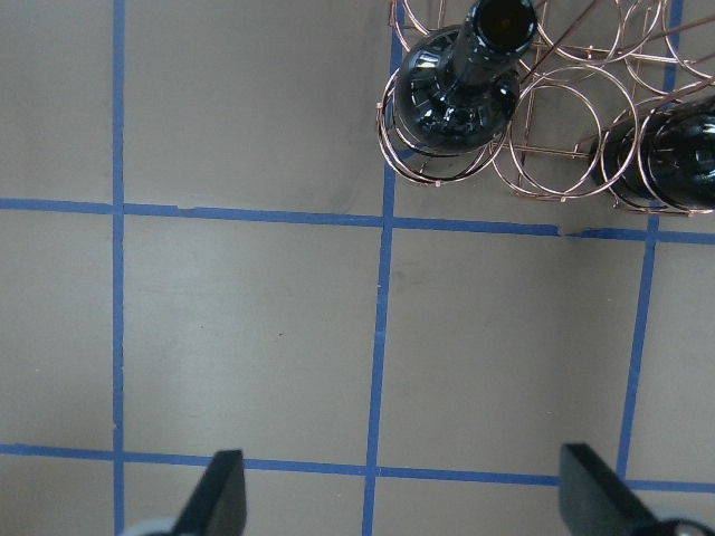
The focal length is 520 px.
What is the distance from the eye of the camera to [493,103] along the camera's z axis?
0.936 feet

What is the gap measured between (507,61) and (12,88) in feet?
1.479

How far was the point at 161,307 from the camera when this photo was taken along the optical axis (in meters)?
0.482

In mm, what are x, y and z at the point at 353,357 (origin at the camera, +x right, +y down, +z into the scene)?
(-6, 84, 485)

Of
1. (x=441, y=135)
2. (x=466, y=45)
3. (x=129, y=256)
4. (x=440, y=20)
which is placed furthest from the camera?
(x=129, y=256)

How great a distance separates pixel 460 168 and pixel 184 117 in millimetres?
248

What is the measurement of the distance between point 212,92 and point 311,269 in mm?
179

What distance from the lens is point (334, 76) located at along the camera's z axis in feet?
1.486

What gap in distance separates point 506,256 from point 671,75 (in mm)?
211

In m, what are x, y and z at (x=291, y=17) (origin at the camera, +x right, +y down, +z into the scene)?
(-0.059, -0.216, 0.447)

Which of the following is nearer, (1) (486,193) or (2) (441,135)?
(2) (441,135)

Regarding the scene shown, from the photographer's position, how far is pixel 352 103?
45.6 centimetres

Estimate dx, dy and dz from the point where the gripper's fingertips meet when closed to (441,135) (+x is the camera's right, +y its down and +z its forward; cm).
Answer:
(3.5, -13.4, 13.8)

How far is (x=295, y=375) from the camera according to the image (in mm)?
488

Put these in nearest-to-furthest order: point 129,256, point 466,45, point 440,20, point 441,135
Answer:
point 466,45 < point 441,135 < point 440,20 < point 129,256

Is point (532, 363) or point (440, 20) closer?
point (440, 20)

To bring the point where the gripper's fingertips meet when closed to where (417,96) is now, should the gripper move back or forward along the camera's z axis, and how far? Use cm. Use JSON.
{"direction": "forward", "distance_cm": 13.1}

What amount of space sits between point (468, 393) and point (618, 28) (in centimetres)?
34.7

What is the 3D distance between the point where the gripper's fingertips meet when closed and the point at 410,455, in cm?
35.9

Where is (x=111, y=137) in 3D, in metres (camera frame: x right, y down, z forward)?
(-0.222, -0.116, 0.463)

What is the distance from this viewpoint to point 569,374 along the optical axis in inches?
19.01

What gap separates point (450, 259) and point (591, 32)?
22.8 centimetres

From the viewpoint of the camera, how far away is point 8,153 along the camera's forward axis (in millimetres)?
467

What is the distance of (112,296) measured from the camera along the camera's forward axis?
0.482 meters

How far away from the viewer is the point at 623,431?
48.9 centimetres

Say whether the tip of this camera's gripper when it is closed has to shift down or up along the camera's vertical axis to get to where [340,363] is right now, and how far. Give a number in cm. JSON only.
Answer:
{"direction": "down", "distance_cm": 3.2}

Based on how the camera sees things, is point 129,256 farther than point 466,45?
Yes
